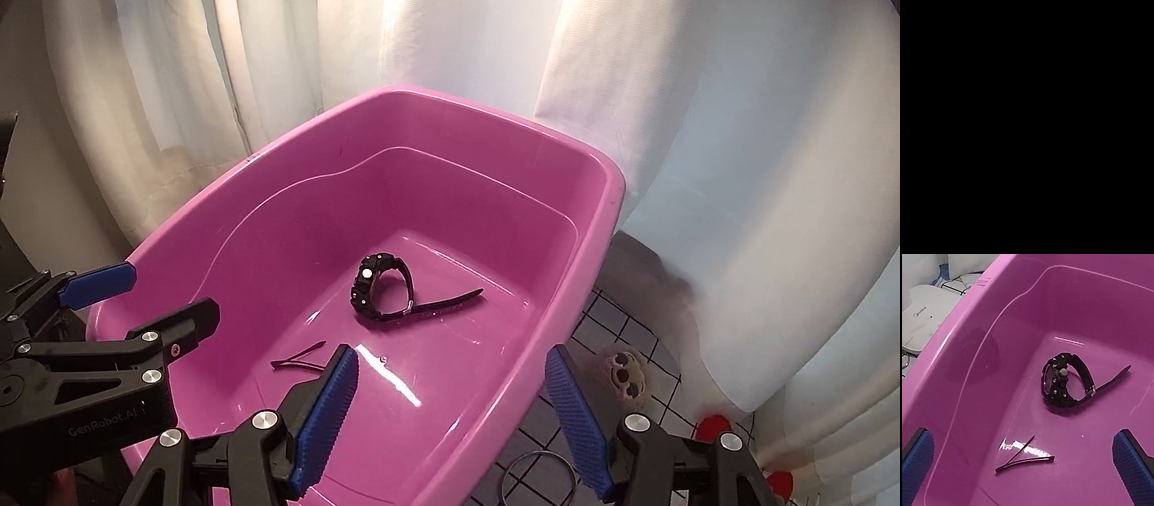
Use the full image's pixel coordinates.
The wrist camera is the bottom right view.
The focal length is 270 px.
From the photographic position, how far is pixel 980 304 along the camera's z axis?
19.0cm

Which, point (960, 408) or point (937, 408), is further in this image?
point (960, 408)

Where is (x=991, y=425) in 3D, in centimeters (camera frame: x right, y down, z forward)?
(-4.0, 5.1, 29.1)

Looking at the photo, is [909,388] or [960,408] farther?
[960,408]

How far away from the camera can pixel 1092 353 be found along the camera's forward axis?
400 millimetres

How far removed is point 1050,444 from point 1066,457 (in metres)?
0.026

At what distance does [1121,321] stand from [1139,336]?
38 mm

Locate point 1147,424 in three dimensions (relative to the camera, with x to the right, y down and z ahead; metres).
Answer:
(0.165, 0.064, 0.337)

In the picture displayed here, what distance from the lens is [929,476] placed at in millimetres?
176

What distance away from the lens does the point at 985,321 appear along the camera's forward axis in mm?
207

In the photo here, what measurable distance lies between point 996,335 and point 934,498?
0.150 metres

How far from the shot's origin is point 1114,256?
290mm

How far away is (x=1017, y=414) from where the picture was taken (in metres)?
0.340

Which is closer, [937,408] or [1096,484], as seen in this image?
[937,408]

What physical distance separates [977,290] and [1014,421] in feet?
0.619

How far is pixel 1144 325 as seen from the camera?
34.7 centimetres

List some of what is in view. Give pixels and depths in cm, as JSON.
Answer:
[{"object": "pink tub", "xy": [954, 348], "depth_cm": 17.2}]

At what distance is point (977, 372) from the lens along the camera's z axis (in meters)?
0.219
